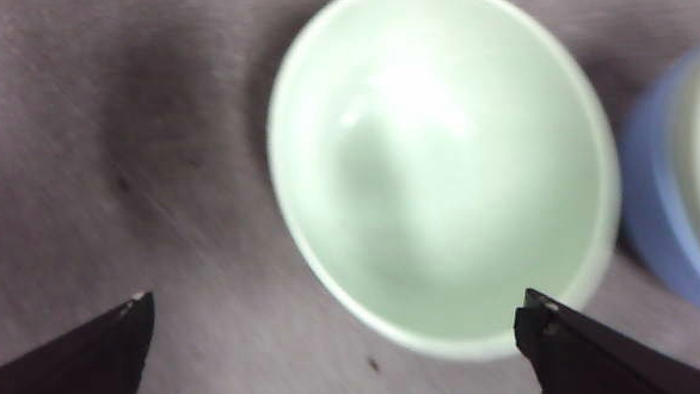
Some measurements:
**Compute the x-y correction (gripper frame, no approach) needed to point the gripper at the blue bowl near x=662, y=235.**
14 centimetres right, then 3 centimetres down.

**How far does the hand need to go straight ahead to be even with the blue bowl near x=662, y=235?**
11 centimetres.

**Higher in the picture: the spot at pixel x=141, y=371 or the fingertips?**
The fingertips.

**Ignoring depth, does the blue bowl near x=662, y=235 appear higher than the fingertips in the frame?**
Yes.

